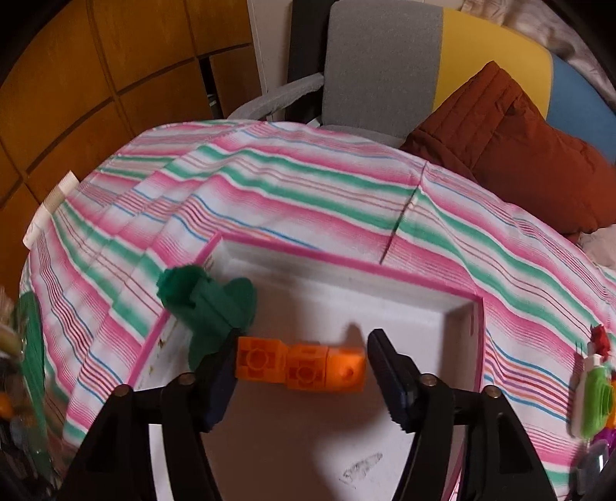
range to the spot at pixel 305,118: 803 millimetres
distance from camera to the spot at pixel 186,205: 207 millimetres
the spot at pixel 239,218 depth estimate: 210 millimetres
